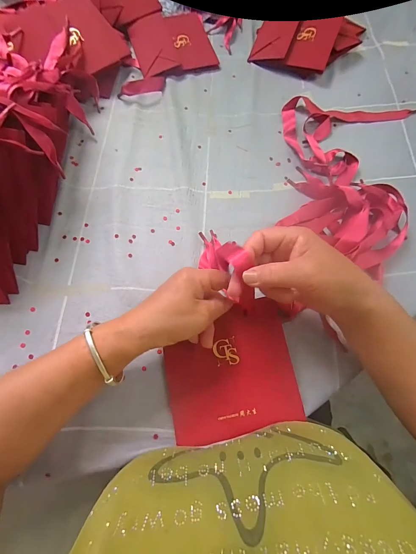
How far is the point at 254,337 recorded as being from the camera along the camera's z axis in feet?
0.964

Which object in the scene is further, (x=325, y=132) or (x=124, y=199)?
(x=325, y=132)

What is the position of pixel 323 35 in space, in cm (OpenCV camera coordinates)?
(21.2, -44.4, 47.7)

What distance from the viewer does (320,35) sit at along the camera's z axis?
0.478m

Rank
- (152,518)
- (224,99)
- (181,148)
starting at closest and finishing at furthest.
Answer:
1. (152,518)
2. (181,148)
3. (224,99)

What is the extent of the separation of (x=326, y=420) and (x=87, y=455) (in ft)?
1.494

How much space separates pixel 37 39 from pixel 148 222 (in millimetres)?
371

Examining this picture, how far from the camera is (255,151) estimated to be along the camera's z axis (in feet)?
1.364

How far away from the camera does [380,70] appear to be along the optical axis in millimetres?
504

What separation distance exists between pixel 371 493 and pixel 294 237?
0.206m

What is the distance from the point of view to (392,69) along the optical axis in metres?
0.506

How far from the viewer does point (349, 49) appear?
1.624 ft

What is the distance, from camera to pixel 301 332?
324 mm

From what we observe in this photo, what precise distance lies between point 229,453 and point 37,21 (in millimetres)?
681

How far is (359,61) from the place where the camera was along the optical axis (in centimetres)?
51.1

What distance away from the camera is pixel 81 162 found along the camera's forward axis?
1.301 feet

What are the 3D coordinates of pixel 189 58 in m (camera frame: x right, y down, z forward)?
(-0.034, -0.400, 0.476)

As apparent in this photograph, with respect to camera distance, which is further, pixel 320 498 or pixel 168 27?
pixel 168 27

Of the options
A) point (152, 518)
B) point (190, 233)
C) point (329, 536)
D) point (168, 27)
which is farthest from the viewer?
point (168, 27)

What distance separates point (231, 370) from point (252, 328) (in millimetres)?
53

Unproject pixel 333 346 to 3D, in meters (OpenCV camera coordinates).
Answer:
(0.150, 0.084, 0.311)

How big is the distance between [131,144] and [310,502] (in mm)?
474

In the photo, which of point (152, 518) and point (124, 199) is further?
point (124, 199)
